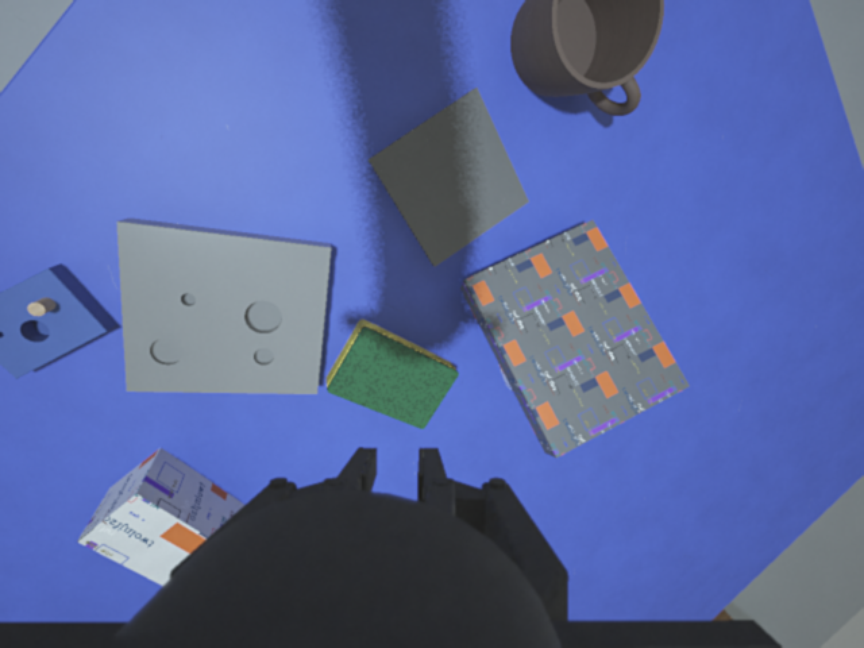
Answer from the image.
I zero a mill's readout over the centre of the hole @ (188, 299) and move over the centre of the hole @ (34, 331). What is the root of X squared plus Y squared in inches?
4 in
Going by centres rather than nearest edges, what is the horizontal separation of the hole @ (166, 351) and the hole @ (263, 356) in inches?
3 in
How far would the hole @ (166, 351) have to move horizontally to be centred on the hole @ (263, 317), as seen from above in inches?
3 in
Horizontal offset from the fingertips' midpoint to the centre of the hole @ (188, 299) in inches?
4 in
